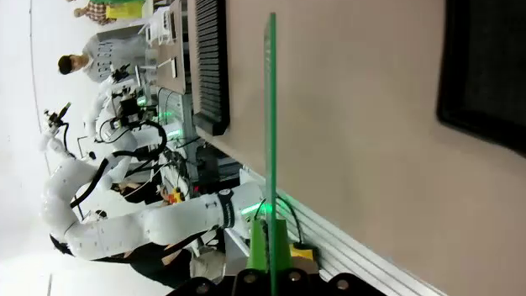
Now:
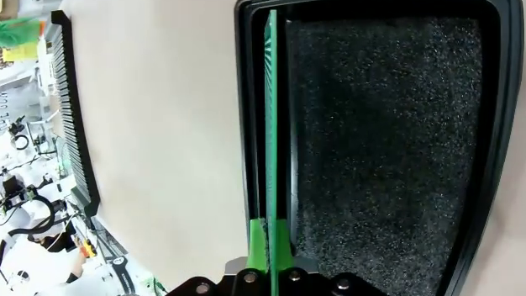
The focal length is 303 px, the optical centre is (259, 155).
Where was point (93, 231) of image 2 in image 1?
[186, 179]
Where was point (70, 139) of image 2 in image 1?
[206, 63]
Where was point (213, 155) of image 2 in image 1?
[401, 36]
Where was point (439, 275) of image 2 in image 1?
out of view
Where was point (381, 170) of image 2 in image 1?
out of view
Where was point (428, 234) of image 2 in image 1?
out of view
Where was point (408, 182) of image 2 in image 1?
out of view
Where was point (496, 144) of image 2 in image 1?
out of view
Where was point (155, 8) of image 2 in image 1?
out of view
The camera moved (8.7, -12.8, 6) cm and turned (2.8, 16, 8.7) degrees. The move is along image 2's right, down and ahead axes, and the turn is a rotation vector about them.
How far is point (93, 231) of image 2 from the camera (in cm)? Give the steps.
In image 1: (186, 179)
Lens distortion: too large to triangulate
Depth by eye ~ 178.9 cm
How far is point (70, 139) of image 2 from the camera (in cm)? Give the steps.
In image 1: (206, 63)
Lens distortion: too large to triangulate
Depth by eye ~ 66.1 cm
